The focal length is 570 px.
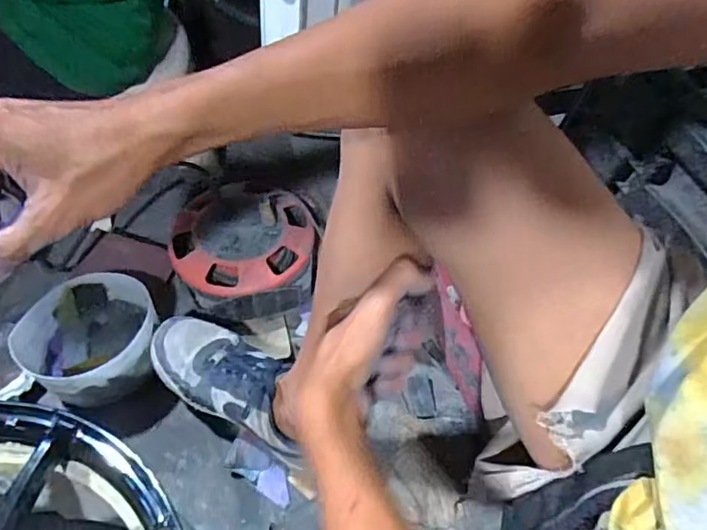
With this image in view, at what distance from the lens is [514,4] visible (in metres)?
0.30

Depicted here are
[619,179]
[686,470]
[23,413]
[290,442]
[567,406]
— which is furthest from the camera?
[619,179]

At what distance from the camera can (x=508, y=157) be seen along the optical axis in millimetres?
374

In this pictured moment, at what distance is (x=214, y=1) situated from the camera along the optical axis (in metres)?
0.94

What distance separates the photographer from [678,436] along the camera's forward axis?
0.30m

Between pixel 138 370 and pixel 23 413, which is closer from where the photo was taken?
pixel 23 413

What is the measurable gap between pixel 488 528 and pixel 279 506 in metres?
0.24

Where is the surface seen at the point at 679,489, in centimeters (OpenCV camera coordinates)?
(16.8, 11.6, 29.7)

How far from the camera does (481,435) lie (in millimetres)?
724

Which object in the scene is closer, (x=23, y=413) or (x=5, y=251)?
(x=5, y=251)

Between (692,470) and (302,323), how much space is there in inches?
21.90

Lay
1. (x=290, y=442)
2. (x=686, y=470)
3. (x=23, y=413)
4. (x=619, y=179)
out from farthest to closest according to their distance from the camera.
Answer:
(x=619, y=179) → (x=290, y=442) → (x=23, y=413) → (x=686, y=470)

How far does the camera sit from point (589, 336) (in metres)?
0.40

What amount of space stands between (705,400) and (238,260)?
57.2 cm

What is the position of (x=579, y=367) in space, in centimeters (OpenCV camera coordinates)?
(15.2, 6.9, 38.7)

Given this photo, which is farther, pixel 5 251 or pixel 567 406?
pixel 567 406

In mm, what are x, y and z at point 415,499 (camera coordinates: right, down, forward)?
(73, 274, 667)

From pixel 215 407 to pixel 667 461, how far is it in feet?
1.57

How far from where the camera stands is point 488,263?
39.4 centimetres

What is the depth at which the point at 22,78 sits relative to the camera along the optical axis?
634 millimetres

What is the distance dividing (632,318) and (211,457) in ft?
1.67

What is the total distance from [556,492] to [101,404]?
0.55 metres

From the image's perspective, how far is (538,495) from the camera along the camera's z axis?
427mm
